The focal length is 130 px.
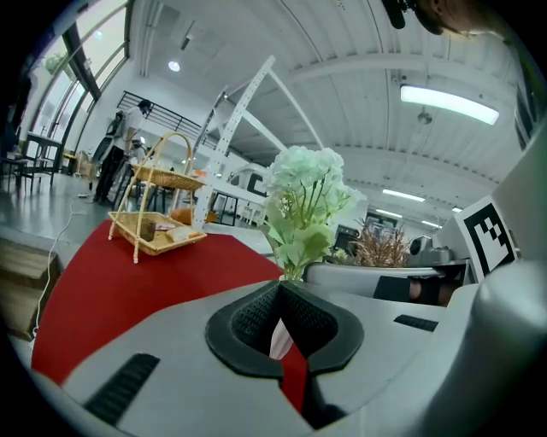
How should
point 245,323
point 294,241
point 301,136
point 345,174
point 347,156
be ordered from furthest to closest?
point 345,174, point 347,156, point 301,136, point 294,241, point 245,323

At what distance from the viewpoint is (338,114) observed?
1.693m

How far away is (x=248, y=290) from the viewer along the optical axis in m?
0.088

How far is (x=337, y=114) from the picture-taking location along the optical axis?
67.26 inches

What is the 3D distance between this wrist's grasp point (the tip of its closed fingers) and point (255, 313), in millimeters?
44

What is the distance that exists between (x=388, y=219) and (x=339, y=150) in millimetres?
2860

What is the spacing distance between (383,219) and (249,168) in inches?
178.86

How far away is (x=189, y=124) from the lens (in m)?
3.559

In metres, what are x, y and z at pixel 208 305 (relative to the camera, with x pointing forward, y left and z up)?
(0.066, 0.042, -0.055)

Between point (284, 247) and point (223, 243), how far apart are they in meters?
0.477

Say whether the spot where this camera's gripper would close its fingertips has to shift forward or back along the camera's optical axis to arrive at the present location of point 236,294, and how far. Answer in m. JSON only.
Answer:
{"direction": "back", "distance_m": 0.029}

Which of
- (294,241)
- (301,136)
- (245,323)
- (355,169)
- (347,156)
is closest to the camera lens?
(245,323)

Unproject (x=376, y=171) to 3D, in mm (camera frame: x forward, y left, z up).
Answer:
(2802, -2619, 1207)

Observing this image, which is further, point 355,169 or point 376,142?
point 355,169

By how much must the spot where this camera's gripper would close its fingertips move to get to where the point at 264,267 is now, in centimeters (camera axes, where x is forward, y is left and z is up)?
(32.9, 5.1, -12.4)

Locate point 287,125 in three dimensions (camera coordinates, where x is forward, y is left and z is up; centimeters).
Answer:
(113.0, -10.9, 93.1)

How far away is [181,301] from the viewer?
0.172 meters

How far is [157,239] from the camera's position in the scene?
0.984ft

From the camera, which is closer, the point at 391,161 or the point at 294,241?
the point at 294,241

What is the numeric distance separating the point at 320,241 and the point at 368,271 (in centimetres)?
6.0

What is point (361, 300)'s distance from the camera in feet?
0.217

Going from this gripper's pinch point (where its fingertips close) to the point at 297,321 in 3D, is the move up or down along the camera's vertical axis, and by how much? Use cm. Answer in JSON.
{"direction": "down", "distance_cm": 2.3}

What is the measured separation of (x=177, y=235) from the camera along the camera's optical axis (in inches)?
12.41

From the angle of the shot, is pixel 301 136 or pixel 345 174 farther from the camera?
pixel 345 174

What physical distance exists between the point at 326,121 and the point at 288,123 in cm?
144.5

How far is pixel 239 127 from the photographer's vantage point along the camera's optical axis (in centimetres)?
71.9

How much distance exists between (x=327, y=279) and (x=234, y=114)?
2.546 ft
